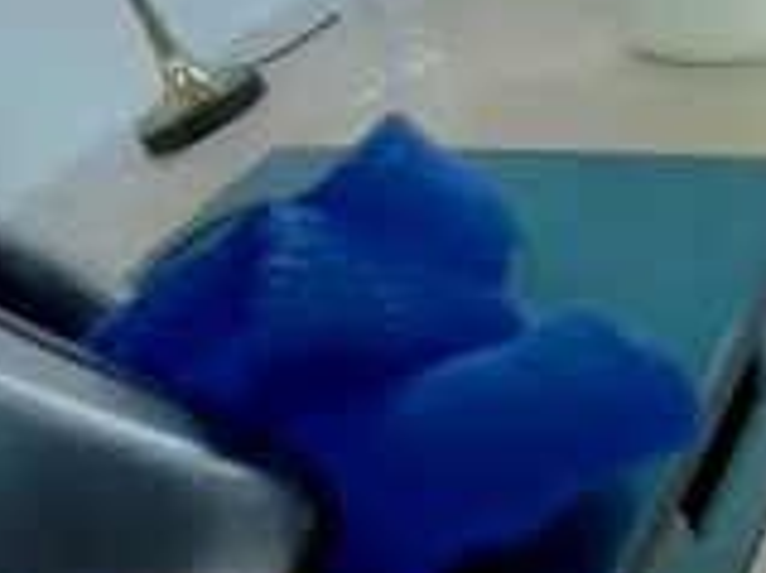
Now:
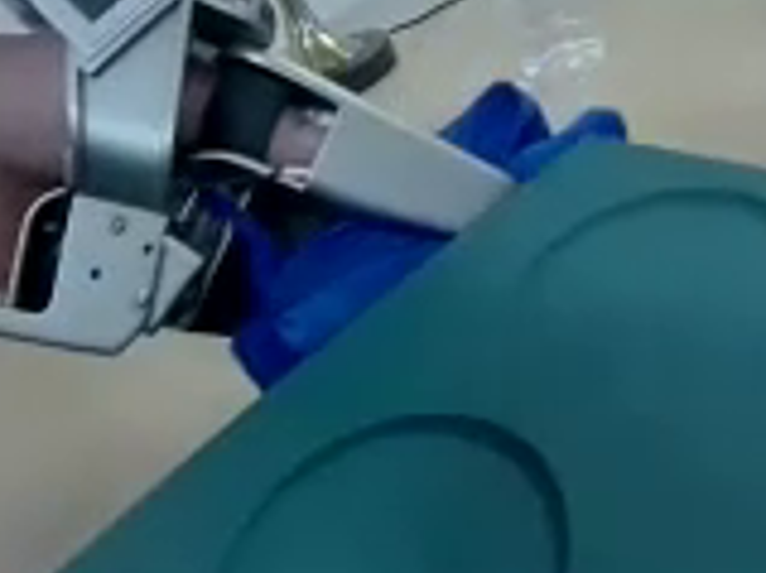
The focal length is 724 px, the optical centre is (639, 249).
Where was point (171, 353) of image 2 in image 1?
hidden
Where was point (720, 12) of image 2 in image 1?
[546, 8]
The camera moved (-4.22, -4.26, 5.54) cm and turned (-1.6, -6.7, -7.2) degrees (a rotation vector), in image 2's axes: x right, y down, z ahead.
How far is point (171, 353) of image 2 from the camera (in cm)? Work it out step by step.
Match in image 1: hidden, so can't triangulate
Depth by eye ≈ 33.9 cm
